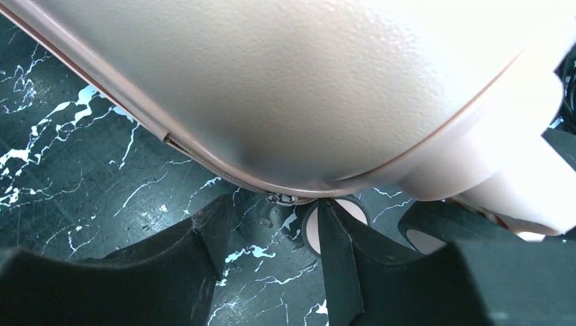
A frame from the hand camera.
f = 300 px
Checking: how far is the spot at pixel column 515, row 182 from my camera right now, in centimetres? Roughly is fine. 7 centimetres
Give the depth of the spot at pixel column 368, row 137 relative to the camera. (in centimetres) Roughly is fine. 6 centimetres
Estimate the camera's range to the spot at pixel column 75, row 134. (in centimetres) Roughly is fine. 24 centimetres
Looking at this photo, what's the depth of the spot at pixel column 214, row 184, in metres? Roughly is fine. 0.26 metres
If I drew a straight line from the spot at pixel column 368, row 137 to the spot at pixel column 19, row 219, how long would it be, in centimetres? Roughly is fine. 28 centimetres
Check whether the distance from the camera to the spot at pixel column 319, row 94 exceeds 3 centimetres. yes
